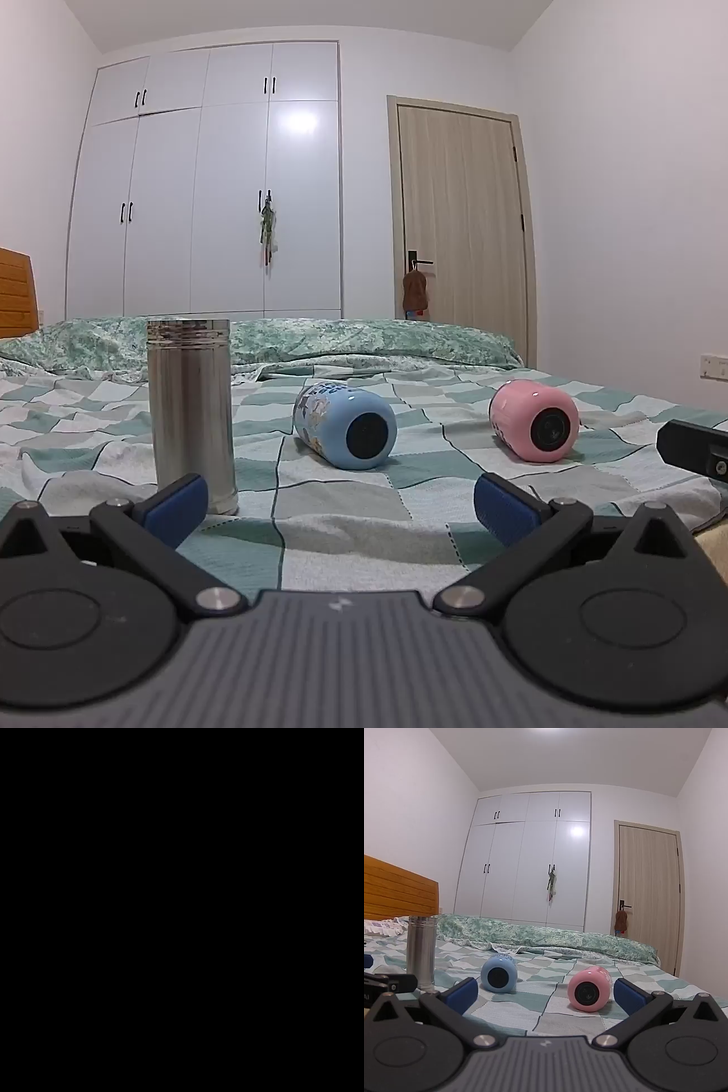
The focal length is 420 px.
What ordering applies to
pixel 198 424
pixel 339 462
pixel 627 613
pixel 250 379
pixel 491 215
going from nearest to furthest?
pixel 627 613 → pixel 198 424 → pixel 339 462 → pixel 250 379 → pixel 491 215

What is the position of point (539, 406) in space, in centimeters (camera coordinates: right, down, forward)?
(18.0, 4.2, 40.1)

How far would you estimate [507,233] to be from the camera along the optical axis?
250.4 cm

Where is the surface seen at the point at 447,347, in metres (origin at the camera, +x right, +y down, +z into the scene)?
(0.247, -0.048, 1.222)

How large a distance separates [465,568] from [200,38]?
3.34 meters

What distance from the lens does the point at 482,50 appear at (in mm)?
2419

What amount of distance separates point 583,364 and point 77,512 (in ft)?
7.81

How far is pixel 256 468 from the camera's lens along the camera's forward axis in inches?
14.74

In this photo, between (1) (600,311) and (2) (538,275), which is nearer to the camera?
(1) (600,311)

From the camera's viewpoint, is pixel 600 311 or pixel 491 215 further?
pixel 491 215

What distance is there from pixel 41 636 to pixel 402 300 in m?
2.45

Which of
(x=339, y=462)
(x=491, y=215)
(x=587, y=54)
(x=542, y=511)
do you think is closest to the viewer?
(x=542, y=511)

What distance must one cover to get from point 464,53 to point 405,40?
458 mm

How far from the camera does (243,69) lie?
2.20 m

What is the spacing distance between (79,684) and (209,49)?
10.685 feet

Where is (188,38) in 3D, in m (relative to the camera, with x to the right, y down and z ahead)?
(-1.219, -2.361, 2.123)

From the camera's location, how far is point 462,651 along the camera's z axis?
47mm

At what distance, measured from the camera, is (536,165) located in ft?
7.91

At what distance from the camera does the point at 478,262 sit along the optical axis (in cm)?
248.7

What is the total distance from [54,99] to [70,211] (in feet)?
2.58

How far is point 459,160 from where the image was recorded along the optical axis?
7.985ft

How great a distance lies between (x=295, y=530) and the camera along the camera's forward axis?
0.785 ft

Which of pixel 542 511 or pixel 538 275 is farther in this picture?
pixel 538 275
